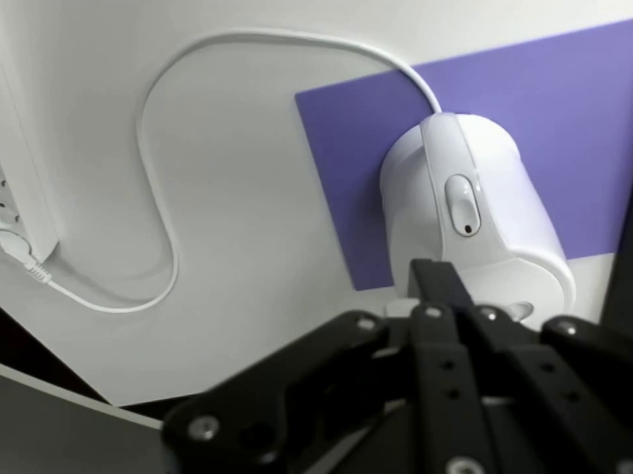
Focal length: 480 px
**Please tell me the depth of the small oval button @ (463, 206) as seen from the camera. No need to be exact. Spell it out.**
two hundred eighty-four millimetres

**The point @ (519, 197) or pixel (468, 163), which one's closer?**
pixel (468, 163)

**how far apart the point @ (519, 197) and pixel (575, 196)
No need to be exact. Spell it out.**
one hundred eighty millimetres

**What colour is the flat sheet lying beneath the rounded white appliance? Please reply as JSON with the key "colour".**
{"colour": "purple"}

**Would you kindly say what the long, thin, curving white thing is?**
It is a white electrical cable.

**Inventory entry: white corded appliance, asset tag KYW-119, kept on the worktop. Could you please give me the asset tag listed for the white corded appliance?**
KYW-119

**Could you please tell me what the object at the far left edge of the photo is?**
A power strip

